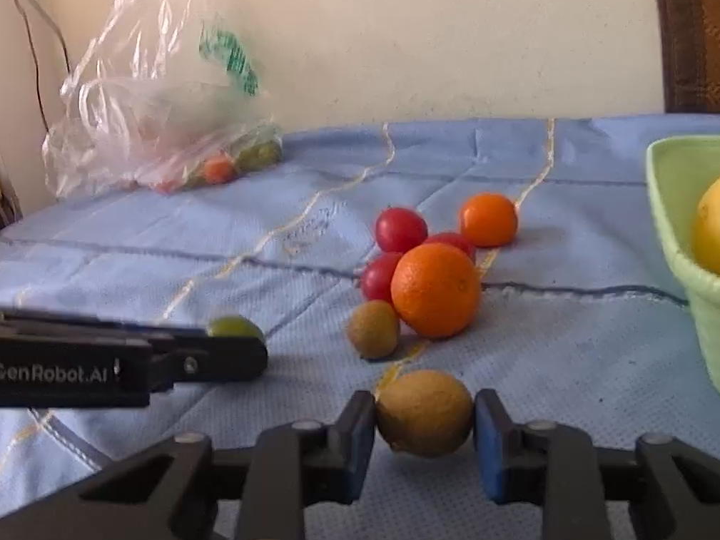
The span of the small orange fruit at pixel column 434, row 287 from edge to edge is 3.8 centimetres.
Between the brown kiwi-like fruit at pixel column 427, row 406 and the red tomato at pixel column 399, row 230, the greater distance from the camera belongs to the red tomato.
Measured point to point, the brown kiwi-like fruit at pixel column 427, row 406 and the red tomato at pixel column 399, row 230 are 16.4 centimetres apart.
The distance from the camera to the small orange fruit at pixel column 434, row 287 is 21.1 centimetres.
